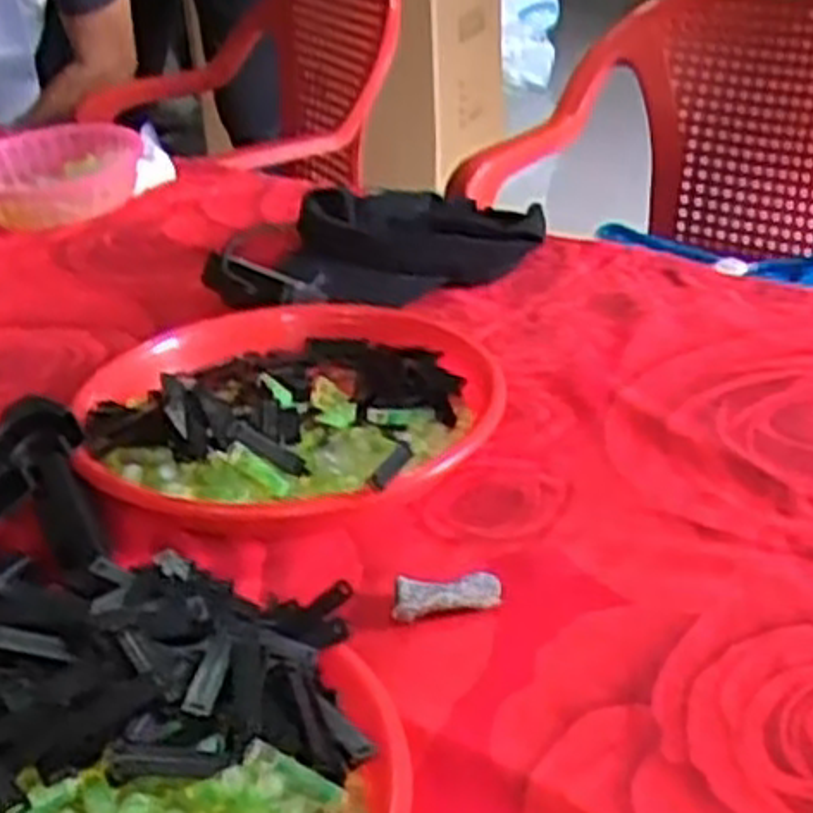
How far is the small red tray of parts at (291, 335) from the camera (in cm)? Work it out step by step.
Endpoints: (72, 408), (506, 408)
Physical size: about 25.4 cm
Size in pixels = 506 - 72 = 434 px
Focal length: about 1180 px
Distance from the camera = focal length * physical size / size in pixels = 1180 * 25.4 / 434 = 69.1 cm
